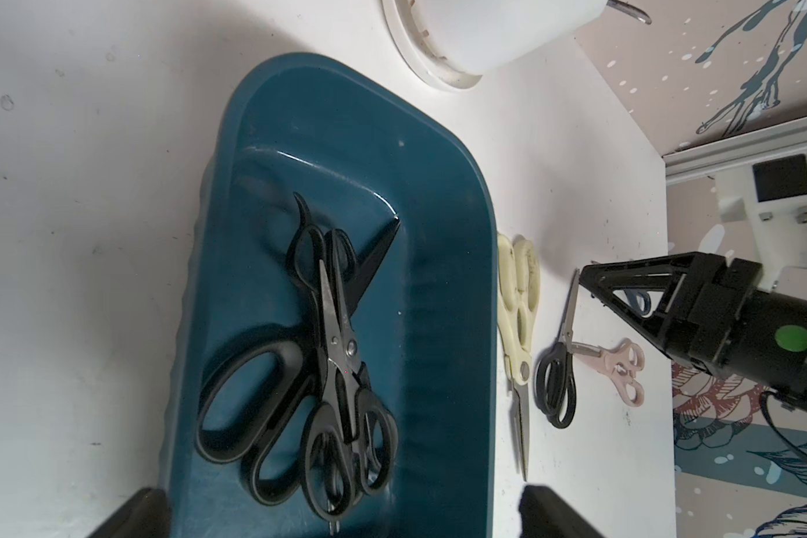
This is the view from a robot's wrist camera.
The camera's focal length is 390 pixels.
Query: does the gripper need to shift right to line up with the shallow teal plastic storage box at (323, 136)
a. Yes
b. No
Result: b
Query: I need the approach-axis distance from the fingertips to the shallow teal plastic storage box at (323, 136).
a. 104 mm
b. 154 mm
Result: b
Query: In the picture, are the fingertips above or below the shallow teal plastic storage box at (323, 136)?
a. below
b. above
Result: a
